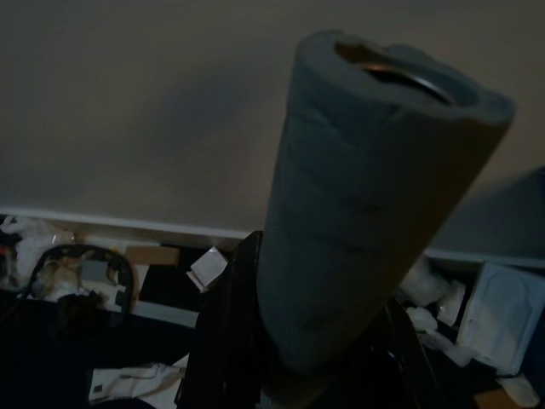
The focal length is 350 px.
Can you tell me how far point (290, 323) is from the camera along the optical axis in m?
0.06

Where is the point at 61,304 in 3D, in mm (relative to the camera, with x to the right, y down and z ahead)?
(-412, 195, 670)

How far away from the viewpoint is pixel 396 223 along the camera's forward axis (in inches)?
2.09

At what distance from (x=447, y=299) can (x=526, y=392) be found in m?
0.17

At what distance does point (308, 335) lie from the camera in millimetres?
61

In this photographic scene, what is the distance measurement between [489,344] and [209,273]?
502 millimetres

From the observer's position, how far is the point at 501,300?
22.49 inches

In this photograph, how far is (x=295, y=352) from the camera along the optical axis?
0.06 meters

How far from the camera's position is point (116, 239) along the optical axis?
76.1 centimetres

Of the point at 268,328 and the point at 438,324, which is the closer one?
the point at 268,328

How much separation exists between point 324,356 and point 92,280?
0.77 m

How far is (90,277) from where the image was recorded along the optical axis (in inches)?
28.37

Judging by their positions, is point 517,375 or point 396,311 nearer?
point 396,311

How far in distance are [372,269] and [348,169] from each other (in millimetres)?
17

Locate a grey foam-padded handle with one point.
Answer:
(366, 196)

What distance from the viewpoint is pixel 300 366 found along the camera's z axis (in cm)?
6.7

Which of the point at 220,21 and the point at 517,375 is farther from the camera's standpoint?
the point at 517,375

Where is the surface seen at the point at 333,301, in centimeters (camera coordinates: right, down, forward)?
(0.9, 1.6, 5.6)
